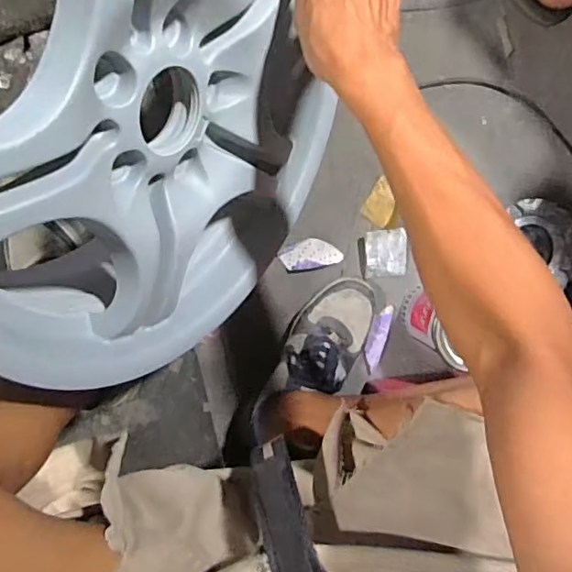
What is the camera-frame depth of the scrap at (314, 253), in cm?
72.2
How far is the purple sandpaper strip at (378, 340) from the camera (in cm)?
75.5
